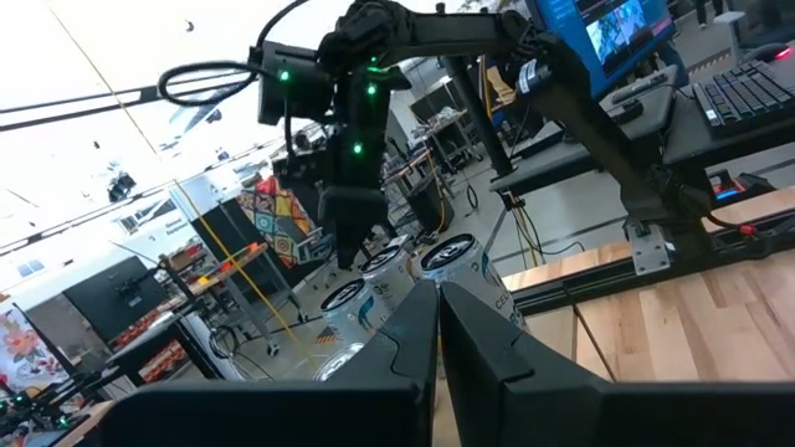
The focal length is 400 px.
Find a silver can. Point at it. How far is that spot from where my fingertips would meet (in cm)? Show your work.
Where the fingertips would meet: at (438, 297), depth ≈ 11.0 cm
Silver can: at (354, 311), depth ≈ 38.3 cm
Forward = object depth − fingertip depth = 38.3 − 11.0 = 27.3 cm
Right of the fingertips ≈ -5.4 cm
Down from the fingertips ≈ 6.1 cm
Straight-line distance = √(forward² + right² + down²) = √(27.3² + (-5.4)² + 6.1²) = 28.5 cm
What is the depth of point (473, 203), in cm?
480.9
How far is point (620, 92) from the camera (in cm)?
119.7
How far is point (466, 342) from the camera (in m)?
0.075
